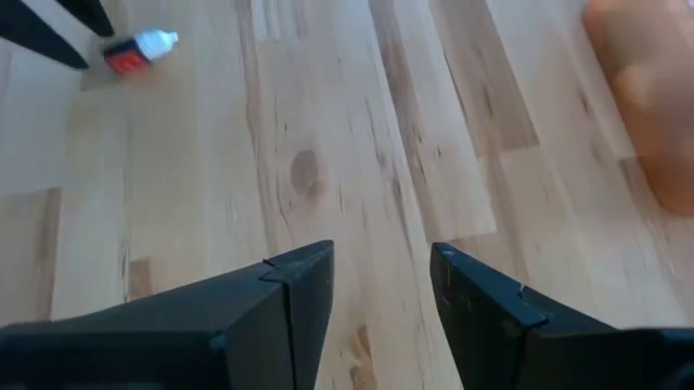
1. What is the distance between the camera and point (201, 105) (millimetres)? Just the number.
239
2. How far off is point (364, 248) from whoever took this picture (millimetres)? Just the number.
208
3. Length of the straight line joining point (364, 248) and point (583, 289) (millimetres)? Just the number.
127
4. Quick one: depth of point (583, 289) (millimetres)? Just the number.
199
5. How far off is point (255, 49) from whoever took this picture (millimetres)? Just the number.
252
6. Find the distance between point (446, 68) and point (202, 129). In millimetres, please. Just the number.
172
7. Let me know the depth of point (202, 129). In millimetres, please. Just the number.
233
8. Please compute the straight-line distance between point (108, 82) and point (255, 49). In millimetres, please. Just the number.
105
